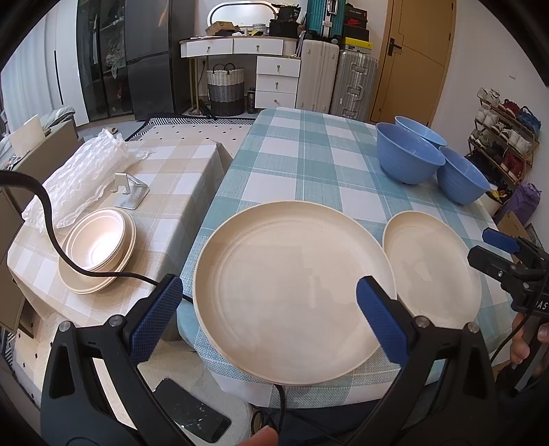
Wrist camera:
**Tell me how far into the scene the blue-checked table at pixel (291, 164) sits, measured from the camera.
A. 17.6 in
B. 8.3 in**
A

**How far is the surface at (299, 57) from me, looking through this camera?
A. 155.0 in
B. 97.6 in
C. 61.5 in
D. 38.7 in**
C

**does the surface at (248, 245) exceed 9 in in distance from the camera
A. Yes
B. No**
A

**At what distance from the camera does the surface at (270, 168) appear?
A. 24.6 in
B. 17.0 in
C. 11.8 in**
B

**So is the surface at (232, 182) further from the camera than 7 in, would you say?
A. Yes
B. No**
A

